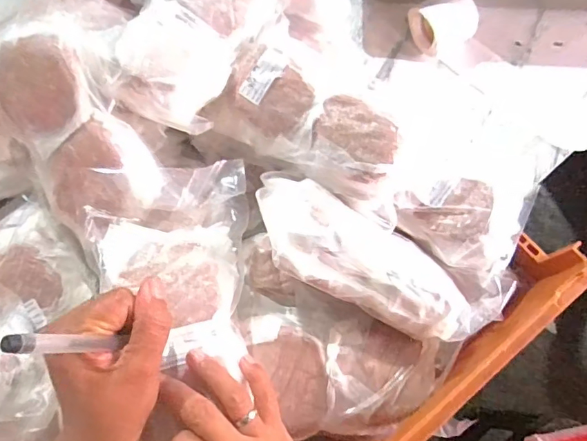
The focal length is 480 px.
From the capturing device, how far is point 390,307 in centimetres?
37.2

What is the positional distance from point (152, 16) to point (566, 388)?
1226 mm

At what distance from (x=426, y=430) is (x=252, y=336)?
153mm

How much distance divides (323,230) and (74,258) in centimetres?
22.8

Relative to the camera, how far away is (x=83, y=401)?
0.268 m

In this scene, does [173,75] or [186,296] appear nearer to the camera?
[186,296]

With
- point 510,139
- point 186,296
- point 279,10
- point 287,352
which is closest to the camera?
point 186,296

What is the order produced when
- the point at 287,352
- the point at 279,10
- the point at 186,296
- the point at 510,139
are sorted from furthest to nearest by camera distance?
1. the point at 510,139
2. the point at 279,10
3. the point at 287,352
4. the point at 186,296

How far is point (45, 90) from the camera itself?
38.7 cm

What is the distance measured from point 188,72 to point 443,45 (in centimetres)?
35.9

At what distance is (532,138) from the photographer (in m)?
0.577

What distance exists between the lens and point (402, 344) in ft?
1.322

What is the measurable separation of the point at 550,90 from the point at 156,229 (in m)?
0.517

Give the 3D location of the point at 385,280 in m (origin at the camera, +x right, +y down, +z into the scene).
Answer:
(0.071, 0.046, 0.367)

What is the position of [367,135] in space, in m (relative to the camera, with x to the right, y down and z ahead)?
(0.063, -0.072, 0.404)

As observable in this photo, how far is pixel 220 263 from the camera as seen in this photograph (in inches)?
14.66

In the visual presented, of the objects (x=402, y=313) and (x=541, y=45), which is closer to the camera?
(x=402, y=313)

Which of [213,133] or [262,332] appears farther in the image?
[213,133]

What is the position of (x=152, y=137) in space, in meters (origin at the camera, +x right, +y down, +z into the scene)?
(-0.130, -0.076, 0.439)

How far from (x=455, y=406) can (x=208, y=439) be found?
19.6 cm

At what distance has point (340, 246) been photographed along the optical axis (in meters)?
0.367

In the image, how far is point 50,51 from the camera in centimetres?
38.2

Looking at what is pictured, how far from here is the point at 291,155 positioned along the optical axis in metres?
0.432
